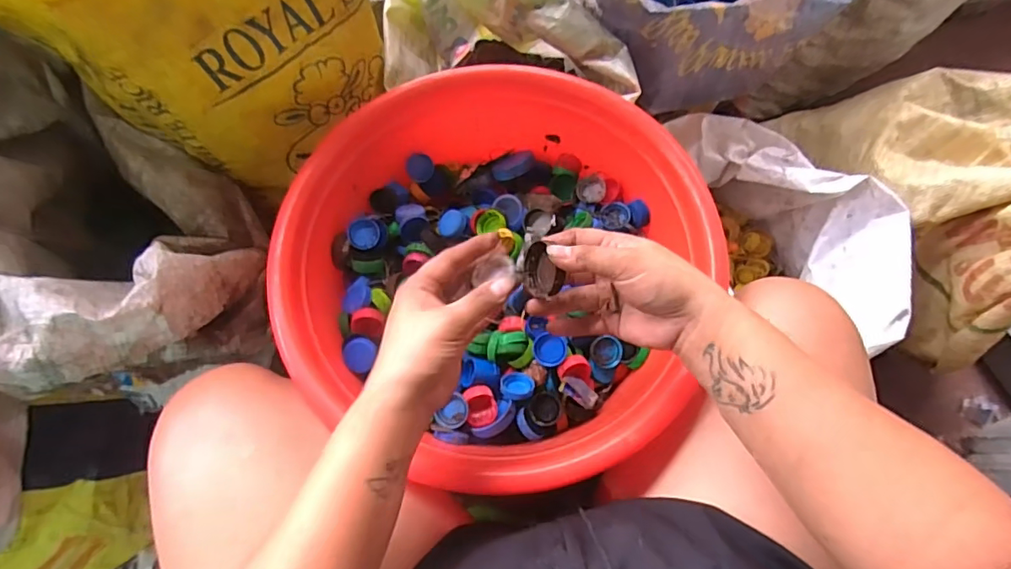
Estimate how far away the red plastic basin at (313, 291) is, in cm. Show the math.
Edges: (265, 279), (728, 279)
Real span ≈ 44.6 cm
Apparent span = 728 - 265 = 463 px
Focal length ≈ 520 px
Depth = focal length * real span / apparent span = 520 * 44.6 / 463 = 50.1 cm
